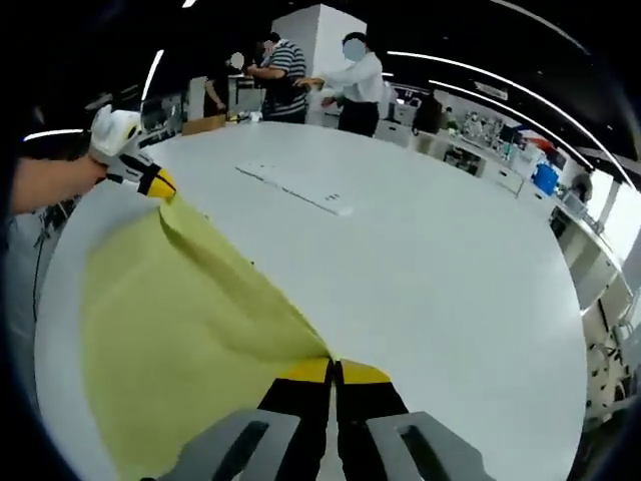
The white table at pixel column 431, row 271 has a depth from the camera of 206 mm.
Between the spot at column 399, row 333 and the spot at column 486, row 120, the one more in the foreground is the spot at column 399, row 333.
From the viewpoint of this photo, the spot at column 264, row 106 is 1155 mm away.
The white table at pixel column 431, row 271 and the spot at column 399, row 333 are 89 mm apart.
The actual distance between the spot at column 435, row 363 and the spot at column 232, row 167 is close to 484 mm.
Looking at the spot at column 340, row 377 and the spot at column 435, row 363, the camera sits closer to the spot at column 340, row 377.
